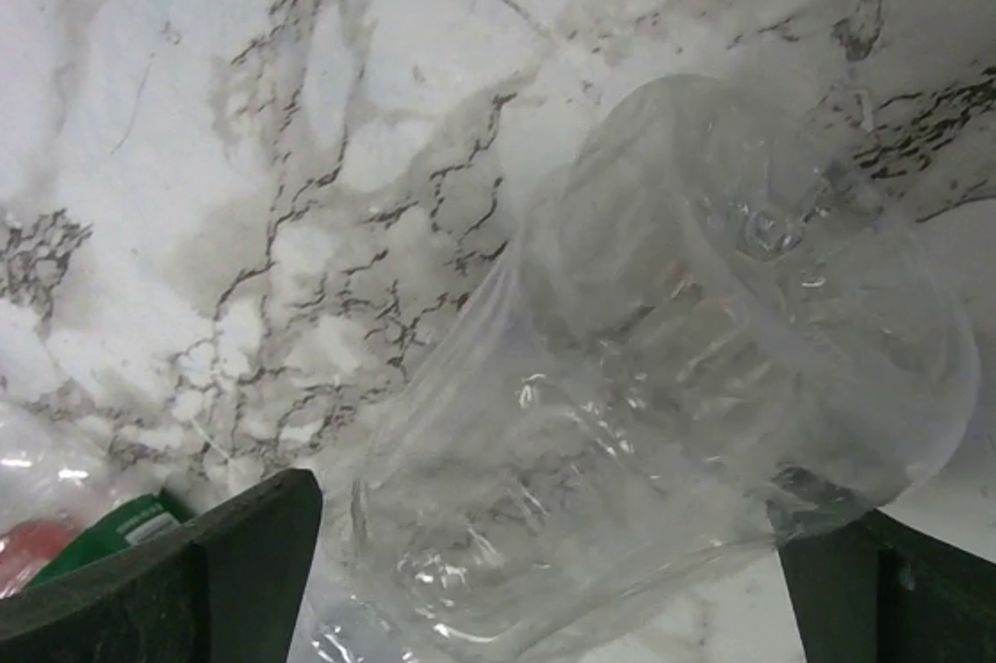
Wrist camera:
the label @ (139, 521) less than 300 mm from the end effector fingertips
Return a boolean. True
